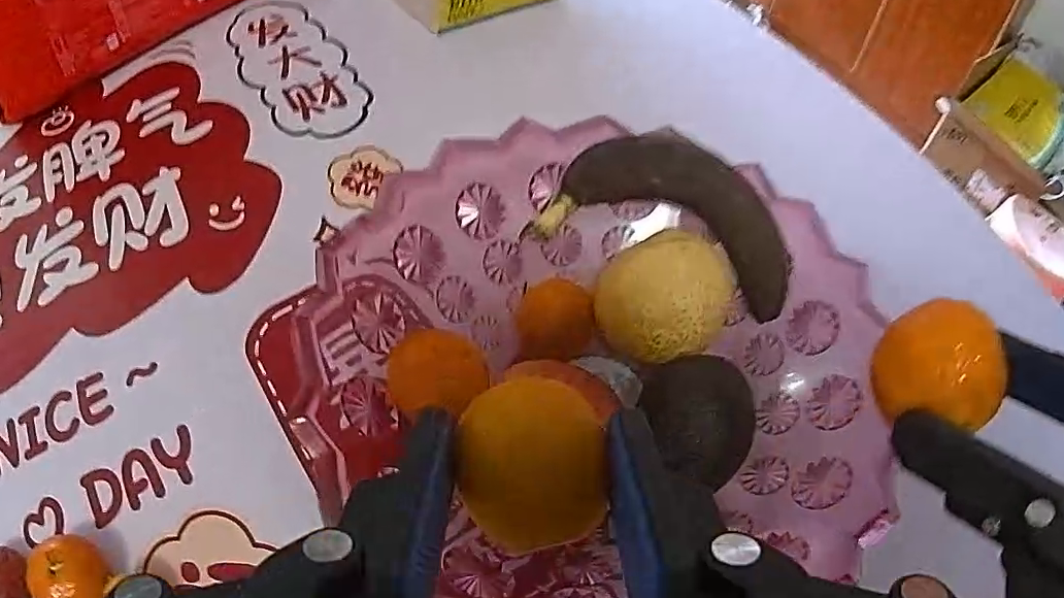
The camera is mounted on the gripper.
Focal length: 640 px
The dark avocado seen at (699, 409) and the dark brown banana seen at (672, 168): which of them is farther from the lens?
dark brown banana

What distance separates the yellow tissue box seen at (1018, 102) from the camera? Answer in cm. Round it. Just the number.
126

